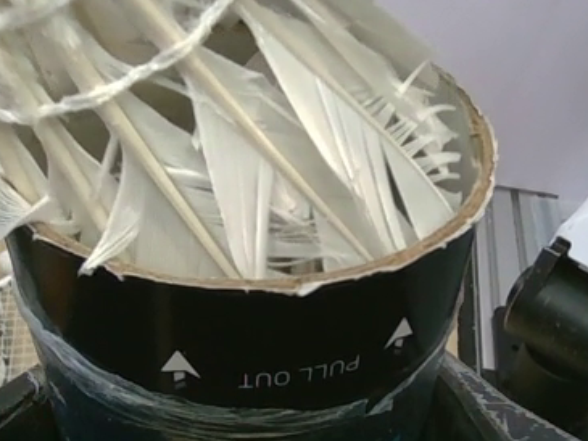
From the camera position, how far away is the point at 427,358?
0.094 meters

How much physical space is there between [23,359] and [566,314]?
0.402 meters

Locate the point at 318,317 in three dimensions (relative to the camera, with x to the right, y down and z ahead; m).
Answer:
(0.003, 0.011, 0.076)

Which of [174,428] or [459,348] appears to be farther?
[459,348]

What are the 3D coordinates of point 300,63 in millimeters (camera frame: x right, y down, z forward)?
(1, -17, 76)

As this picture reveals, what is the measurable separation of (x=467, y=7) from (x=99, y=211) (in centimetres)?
63.8

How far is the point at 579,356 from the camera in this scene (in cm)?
42.8

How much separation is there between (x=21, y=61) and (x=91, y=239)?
0.020 metres

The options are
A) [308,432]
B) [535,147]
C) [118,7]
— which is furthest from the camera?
[535,147]

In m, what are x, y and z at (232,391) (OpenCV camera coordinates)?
(-0.007, 0.020, 0.081)

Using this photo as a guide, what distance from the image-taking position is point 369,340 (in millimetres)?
82

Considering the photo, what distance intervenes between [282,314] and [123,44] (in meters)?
0.032

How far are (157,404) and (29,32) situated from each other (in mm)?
45

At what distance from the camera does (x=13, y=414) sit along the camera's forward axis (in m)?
0.103

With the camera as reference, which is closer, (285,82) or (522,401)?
(285,82)

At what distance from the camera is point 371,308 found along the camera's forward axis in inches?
3.08

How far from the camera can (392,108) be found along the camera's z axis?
83 mm

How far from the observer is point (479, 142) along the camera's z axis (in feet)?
0.290

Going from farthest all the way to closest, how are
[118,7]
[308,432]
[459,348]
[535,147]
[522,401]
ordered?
[535,147] > [459,348] > [522,401] > [308,432] > [118,7]

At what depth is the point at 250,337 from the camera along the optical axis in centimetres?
7.6

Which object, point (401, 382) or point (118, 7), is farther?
point (401, 382)

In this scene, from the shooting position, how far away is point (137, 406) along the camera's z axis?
86 mm

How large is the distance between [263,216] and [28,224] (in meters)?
0.026
